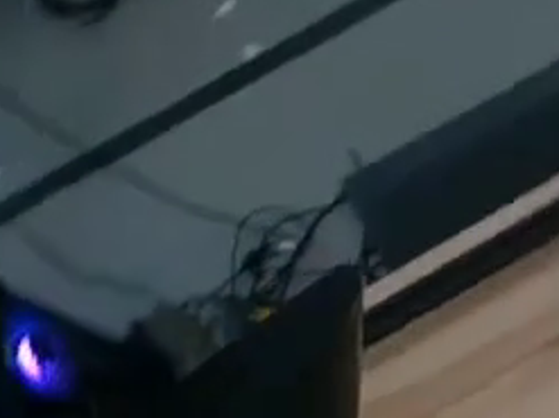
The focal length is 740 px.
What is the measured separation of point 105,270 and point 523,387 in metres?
1.315

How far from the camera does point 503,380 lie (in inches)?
19.11

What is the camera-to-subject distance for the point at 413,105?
1.576 metres

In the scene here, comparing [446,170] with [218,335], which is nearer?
[218,335]

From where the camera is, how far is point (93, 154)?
1.831 metres

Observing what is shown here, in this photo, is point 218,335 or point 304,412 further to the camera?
point 218,335

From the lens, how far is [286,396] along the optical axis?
0.228 feet

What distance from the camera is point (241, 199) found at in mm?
1626

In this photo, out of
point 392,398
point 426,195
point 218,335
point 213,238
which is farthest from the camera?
point 213,238

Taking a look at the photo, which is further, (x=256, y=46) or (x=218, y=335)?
(x=256, y=46)

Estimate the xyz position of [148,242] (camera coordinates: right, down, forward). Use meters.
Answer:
(-0.275, 0.072, 1.667)

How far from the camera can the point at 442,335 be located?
51.5cm

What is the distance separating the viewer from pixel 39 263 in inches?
68.96

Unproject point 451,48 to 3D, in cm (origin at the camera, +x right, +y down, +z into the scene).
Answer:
(38.7, -36.2, 160.5)

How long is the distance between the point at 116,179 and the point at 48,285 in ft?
0.899

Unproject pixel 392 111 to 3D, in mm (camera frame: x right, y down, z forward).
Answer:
(250, -213, 1589)

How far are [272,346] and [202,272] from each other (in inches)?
59.64

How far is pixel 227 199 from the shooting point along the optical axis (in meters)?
1.638

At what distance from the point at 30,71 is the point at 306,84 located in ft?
2.561

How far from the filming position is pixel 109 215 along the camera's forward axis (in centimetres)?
173.5

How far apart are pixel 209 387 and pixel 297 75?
1.683 m

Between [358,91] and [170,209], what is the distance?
0.491m

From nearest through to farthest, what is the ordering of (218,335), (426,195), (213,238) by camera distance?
1. (218,335)
2. (426,195)
3. (213,238)
